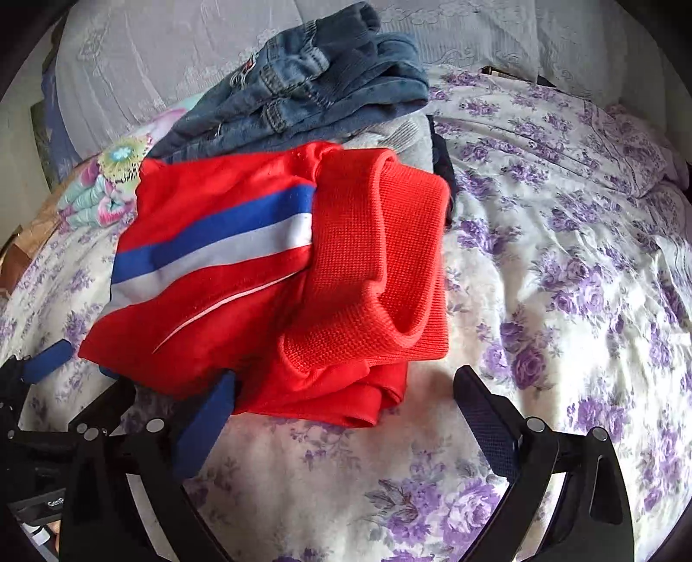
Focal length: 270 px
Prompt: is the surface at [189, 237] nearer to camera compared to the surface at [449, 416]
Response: no

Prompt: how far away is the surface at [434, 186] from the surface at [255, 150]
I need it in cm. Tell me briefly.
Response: About 12.6 cm.

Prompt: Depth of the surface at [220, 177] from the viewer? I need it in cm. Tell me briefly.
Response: About 13.8 cm.

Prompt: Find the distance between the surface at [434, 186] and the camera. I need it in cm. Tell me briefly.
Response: It's about 11.0 cm away.

